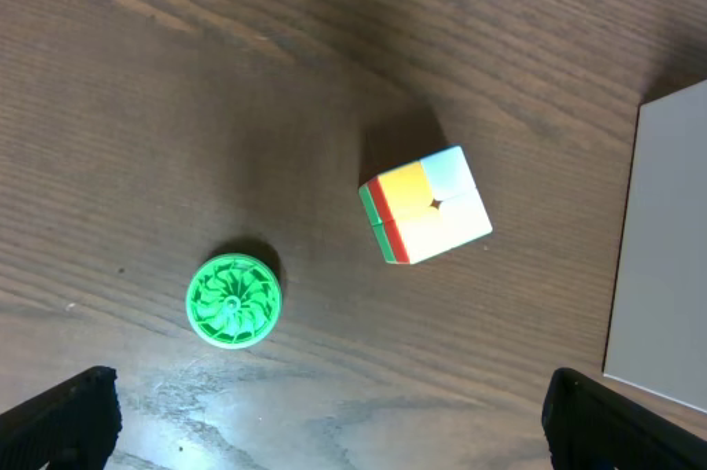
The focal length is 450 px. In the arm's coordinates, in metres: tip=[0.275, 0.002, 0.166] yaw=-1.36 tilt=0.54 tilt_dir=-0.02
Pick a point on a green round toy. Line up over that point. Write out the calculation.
Green round toy: pixel (234, 293)
Going straight down, the gripper lands at: (281, 310)
Error right in the image ~ -0.027 m
Error up in the image ~ 0.011 m
Image right, in the arm's axes = (cos(yaw), sin(yaw)) = (cos(-1.36), sin(-1.36)) = (0.209, -0.978)
Image up, in the arm's axes = (-sin(yaw), cos(yaw)) = (0.978, 0.209)
Move = error right * image right + error up * image up = -0.027 * (0.209, -0.978) + 0.011 * (0.978, 0.209) = (0.005, 0.029) m
New position = tip + move = (0.275, 0.002) + (0.005, 0.029) = (0.280, 0.031) m
Distance to move = sqrt(0.005**2 + 0.029**2) = 0.029 m
Lined up before moving (within 0.02 m)? 0.029 >= 0.02, so no
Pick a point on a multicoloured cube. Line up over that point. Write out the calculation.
Multicoloured cube: pixel (421, 198)
Going straight down, the gripper lands at: (281, 310)
Error right in the image ~ 0.068 m
Error up in the image ~ 0.062 m
Image right, in the arm's axes = (cos(yaw), sin(yaw)) = (cos(-1.36), sin(-1.36)) = (0.209, -0.978)
Image up, in the arm's axes = (-sin(yaw), cos(yaw)) = (0.978, 0.209)
Move = error right * image right + error up * image up = 0.068 * (0.209, -0.978) + 0.062 * (0.978, 0.209) = (0.075, -0.054) m
New position = tip + move = (0.275, 0.002) + (0.075, -0.054) = (0.350, -0.052) m
Distance to move = sqrt(0.075**2 + (-0.054)**2) = 0.092 m
Lined up before moving (within 0.02 m)? 0.092 >= 0.02, so no
